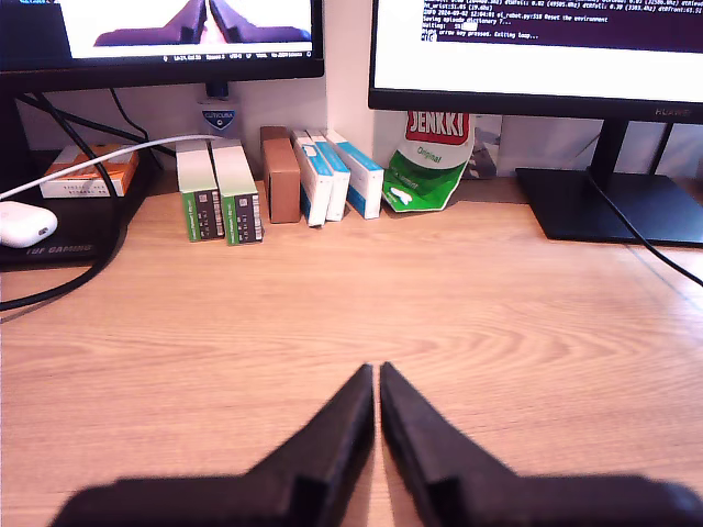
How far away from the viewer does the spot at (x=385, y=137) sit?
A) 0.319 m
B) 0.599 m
B) 0.599 m
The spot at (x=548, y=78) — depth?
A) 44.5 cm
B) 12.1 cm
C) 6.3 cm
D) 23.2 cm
A) 44.5 cm
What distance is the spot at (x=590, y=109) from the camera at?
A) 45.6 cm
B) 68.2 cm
A) 45.6 cm
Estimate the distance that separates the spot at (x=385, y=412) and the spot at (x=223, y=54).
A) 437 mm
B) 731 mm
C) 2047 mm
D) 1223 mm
A) 437 mm
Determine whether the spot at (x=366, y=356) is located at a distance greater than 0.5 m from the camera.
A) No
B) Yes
A) No
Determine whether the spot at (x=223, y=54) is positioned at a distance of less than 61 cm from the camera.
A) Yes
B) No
A) Yes
